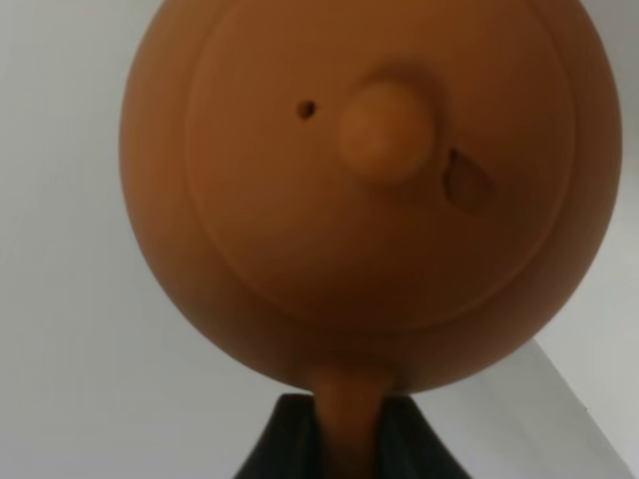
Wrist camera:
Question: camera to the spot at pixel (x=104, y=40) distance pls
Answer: 0.30 meters

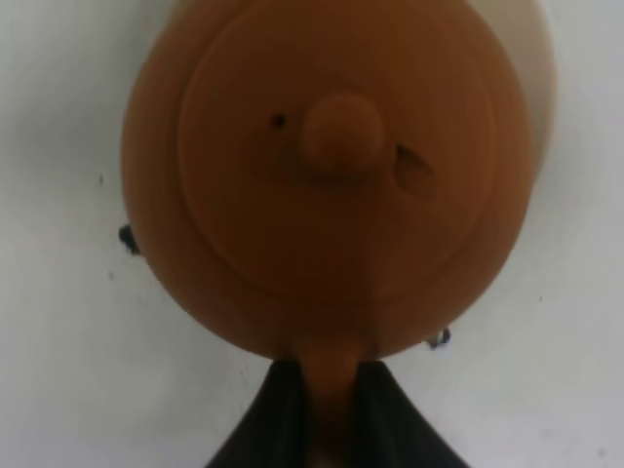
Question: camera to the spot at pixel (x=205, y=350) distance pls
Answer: 0.19 meters

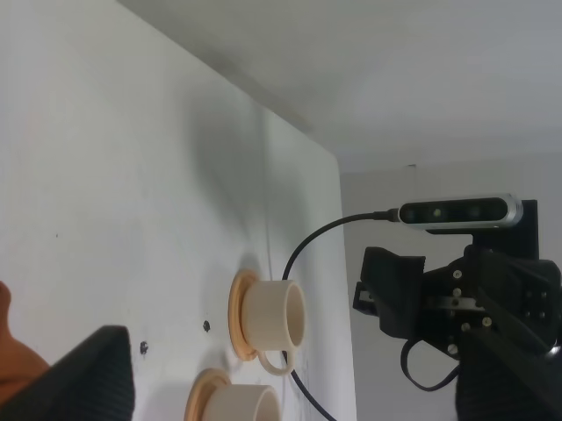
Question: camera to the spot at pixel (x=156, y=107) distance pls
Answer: 0.31 meters

